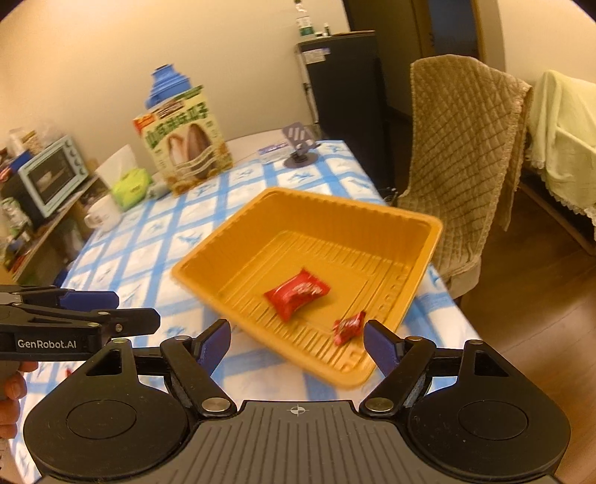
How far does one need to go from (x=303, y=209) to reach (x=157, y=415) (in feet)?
1.22

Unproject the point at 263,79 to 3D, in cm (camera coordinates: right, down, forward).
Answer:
(-15.7, -83.8, 110.9)

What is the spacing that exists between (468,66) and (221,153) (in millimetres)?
703

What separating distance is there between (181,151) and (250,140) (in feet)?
1.05

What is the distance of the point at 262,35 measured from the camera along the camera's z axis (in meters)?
0.96

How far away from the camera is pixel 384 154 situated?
42.11 inches

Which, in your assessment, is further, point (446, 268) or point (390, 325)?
point (446, 268)

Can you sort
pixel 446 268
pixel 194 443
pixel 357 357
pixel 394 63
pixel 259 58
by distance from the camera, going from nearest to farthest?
1. pixel 194 443
2. pixel 357 357
3. pixel 446 268
4. pixel 259 58
5. pixel 394 63

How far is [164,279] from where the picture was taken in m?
0.44

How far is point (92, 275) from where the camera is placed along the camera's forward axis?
20.63 inches

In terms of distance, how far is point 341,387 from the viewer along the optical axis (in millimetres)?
187

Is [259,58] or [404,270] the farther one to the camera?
[259,58]

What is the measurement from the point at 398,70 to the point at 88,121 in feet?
9.48

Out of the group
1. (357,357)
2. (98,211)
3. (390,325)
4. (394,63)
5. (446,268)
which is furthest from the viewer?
(394,63)

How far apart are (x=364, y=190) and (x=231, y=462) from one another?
0.49 meters

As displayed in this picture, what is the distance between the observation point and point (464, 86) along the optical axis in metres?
0.54

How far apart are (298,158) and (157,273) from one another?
42.2cm

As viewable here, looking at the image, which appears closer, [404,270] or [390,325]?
[390,325]

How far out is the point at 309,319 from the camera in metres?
0.31

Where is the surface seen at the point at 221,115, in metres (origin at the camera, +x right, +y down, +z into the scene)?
(-0.366, -0.691, 1.192)

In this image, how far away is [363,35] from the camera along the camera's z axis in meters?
0.77

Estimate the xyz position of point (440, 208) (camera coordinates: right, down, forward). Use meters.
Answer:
(0.486, -0.168, 0.846)

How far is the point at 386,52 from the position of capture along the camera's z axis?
7.828ft
